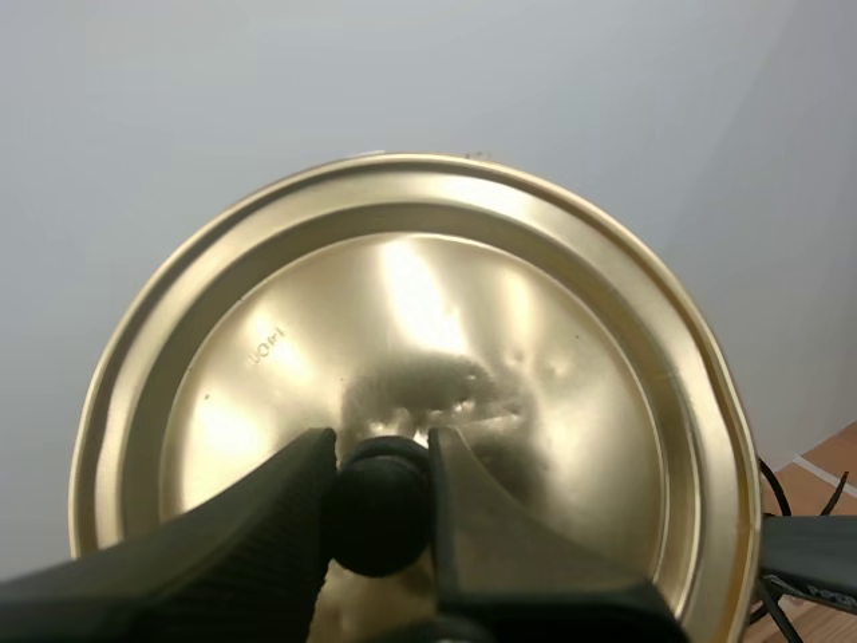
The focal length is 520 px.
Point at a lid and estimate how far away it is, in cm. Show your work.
Position in the image: (384, 294)
Edges: (116, 334), (745, 422)
Apparent size = sqrt((745 - 116)^2 + (422 - 334)^2) = 635 px
Physical size: about 16.1 cm
Distance = focal length * physical size / apparent size = 520 * 16.1 / 635 = 13.2 cm
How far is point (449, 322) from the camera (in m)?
0.141
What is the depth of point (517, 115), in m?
0.433
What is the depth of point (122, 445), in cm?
13.8
